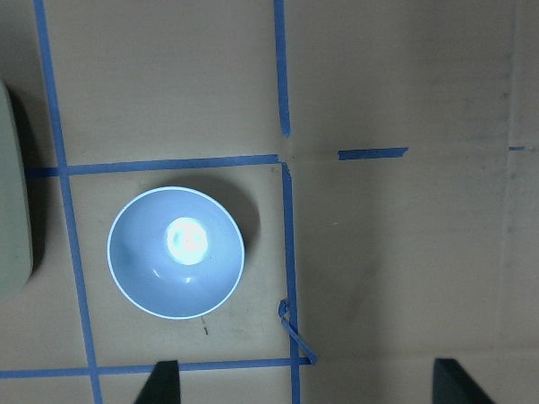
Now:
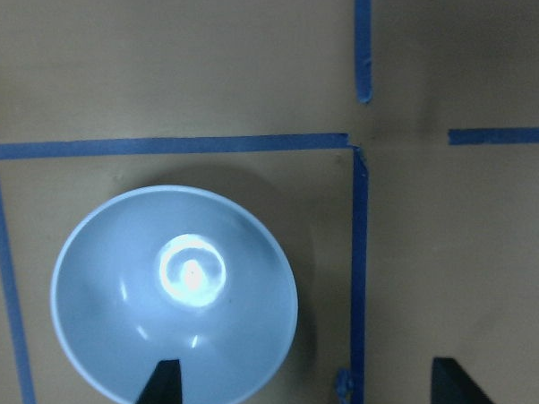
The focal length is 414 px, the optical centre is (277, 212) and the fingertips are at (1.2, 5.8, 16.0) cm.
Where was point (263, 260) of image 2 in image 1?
[227, 232]
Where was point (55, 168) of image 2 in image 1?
[103, 179]
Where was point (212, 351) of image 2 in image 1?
[198, 285]
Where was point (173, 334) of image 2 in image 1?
[176, 276]
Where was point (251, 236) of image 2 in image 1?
[220, 217]
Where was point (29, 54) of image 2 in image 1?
[88, 113]
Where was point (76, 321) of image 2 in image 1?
[120, 267]
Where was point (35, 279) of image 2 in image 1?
[91, 247]
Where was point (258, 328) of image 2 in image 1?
[225, 271]
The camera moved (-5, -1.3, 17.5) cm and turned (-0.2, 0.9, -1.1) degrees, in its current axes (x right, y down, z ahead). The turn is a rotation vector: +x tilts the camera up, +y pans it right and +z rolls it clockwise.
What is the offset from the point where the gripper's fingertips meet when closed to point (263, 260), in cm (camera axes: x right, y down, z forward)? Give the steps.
Same point in image 1: (227, 232)
Lens distortion: small
Corrected for the turn = (227, 232) rotated by (0.2, -0.9, 1.1) degrees = (220, 230)
Parallax in x = 220 - 263 = -43 px
Pixels from centre = 220 - 277 = -57 px
Depth = (focal length · move right - pixels from centre · move ahead) / parallax = (414 · (-5) - (-57) · 17.5) / (-43) = (-2070 - (-997.5)) / (-43) = -1072.5 / (-43) = 24.9 cm
Right of the camera = (x - centre x) · depth / focal length = (263 - 277) · 24.9 / 414 = -0.8 cm
Down from the camera = (y - centre y) · depth / focal length = (260 - 212) · 24.9 / 414 = 2.9 cm
Offset = (right, down, depth) - fingertips = (-0.8, 2.9, 24.9) - (1.2, 5.8, 16.0) = (-2.0, -2.9, 8.9) cm
Between the fingers? no
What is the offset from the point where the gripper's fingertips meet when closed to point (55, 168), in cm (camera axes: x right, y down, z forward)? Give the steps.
Same point in image 1: (103, 179)
Lens distortion: small
Corrected for the turn = (103, 179) rotated by (0.2, -0.9, 1.1) degrees = (96, 174)
Parallax in x = 96 - 55 = 41 px
Pixels from centre = 96 - 277 = -181 px
Depth = (focal length · move right - pixels from centre · move ahead) / parallax = (414 · (-5) - (-181) · 17.5) / 41 = (-2070 - (-3167.5)) / 41 = 1097.5 / 41 = 26.8 cm
Right of the camera = (x - centre x) · depth / focal length = (55 - 277) · 26.8 / 414 = -14.4 cm
Down from the camera = (y - centre y) · depth / focal length = (168 - 212) · 26.8 / 414 = -2.8 cm
Offset = (right, down, depth) - fingertips = (-14.4, -2.8, 26.8) - (1.2, 5.8, 16.0) = (-15.6, -8.6, 10.8) cm
Between the fingers? no
